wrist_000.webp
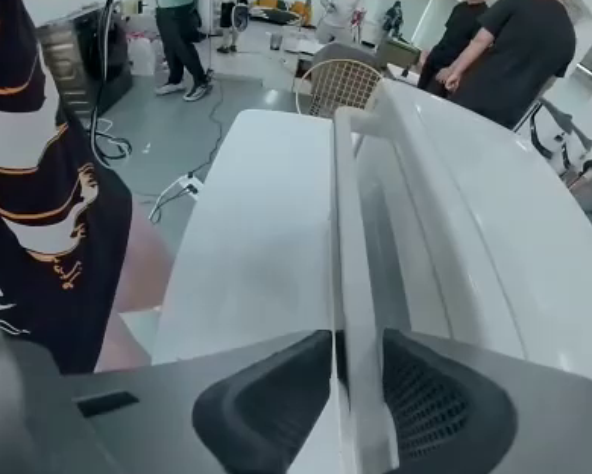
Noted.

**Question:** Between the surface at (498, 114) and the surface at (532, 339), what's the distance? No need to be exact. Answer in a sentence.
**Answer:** I'd say 103 centimeters.

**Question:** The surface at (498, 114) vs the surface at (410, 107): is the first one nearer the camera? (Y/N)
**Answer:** N

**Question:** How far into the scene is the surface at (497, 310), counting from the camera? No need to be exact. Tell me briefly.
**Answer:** Somewhere near 7 centimeters.

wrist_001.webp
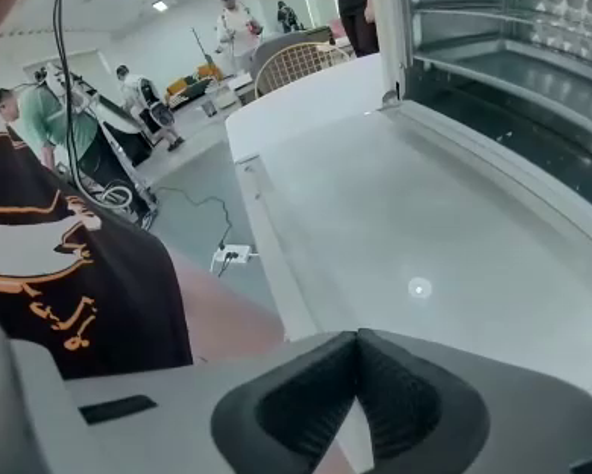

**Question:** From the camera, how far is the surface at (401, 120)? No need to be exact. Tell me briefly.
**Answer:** Approximately 27 centimeters.

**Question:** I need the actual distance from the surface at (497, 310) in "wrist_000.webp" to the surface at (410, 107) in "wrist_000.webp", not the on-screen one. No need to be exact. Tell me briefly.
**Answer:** Close to 15 centimeters.

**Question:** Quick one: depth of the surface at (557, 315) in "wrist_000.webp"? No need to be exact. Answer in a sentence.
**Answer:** The camera is 7 centimeters from the surface at (557, 315) in "wrist_000.webp".

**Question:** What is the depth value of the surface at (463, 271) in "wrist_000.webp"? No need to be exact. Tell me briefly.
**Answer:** 8 centimeters or so.

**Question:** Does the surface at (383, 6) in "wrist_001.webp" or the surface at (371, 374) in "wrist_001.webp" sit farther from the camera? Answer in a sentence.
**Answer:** The surface at (383, 6) in "wrist_001.webp" is farther.

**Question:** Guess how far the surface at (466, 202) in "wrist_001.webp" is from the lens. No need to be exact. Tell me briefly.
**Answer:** Roughly 16 centimeters from the viewpoint.

